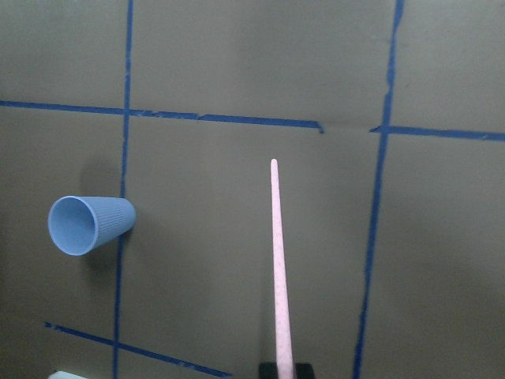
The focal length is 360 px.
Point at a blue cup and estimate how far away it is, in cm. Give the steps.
Position in the image: (83, 223)
Endpoints: (91, 197), (91, 249)
Span in pixels = 249 − 197 = 52 px
Actual span ≈ 7.3 cm
Depth = focal length × actual span ÷ span in pixels = 360 × 7.3 ÷ 52 = 50.5 cm
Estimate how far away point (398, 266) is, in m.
0.478
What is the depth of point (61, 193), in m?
0.633
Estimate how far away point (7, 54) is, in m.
0.648
